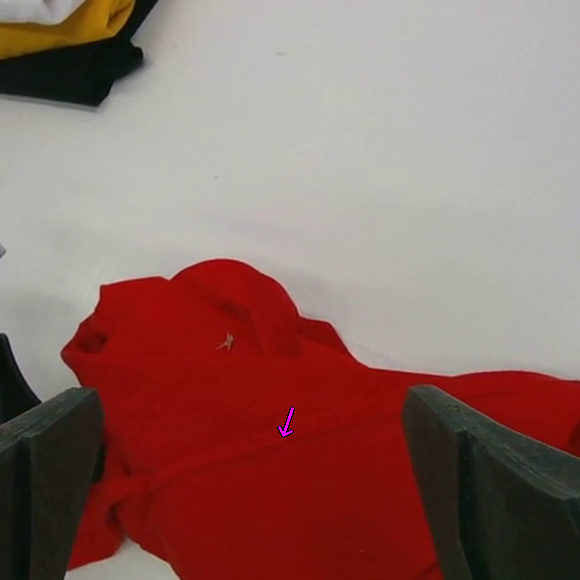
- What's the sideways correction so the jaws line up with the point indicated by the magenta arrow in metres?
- Right 0.012 m.
